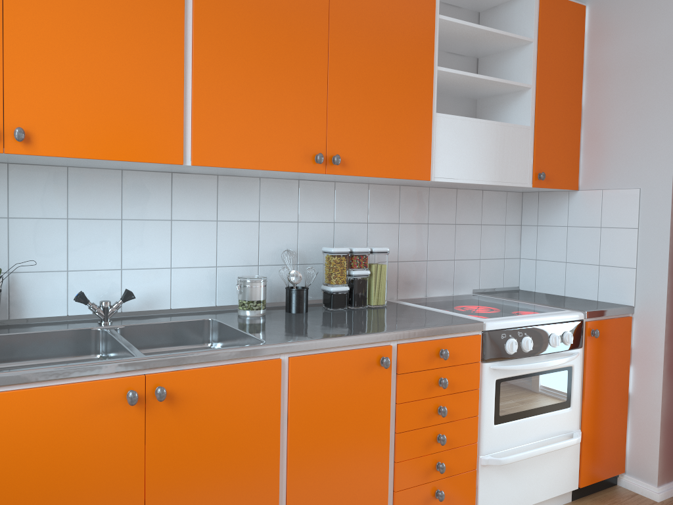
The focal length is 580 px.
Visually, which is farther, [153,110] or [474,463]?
[474,463]

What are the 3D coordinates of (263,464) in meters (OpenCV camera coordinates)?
(-0.17, 0.66, 1.77)

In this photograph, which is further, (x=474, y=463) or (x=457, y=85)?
(x=457, y=85)

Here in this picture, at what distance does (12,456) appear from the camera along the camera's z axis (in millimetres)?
1414

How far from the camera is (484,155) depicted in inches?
103

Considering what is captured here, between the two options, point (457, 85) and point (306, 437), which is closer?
point (306, 437)

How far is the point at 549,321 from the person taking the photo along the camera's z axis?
7.94 feet

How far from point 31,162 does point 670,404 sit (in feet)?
9.34

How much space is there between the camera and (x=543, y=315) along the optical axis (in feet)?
7.94

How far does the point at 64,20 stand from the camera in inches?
67.1

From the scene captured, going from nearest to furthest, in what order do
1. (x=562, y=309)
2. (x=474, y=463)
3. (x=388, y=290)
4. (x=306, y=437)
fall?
1. (x=306, y=437)
2. (x=474, y=463)
3. (x=562, y=309)
4. (x=388, y=290)

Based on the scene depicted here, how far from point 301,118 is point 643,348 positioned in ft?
6.27

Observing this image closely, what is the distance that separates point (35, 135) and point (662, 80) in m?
2.57

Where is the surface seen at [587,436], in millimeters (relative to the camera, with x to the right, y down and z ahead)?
(1194, 846, 2592)

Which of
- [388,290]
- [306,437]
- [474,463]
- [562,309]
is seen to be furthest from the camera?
[388,290]

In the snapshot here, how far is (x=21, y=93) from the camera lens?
65.3 inches

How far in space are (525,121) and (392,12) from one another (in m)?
0.91

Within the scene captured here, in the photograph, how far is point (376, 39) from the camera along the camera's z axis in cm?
228

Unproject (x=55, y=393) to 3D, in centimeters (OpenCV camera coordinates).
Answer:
(-66, 37, 146)

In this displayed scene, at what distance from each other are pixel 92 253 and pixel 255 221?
660 millimetres

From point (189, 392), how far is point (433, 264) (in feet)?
5.44

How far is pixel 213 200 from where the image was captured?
235 cm

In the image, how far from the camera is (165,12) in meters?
1.85
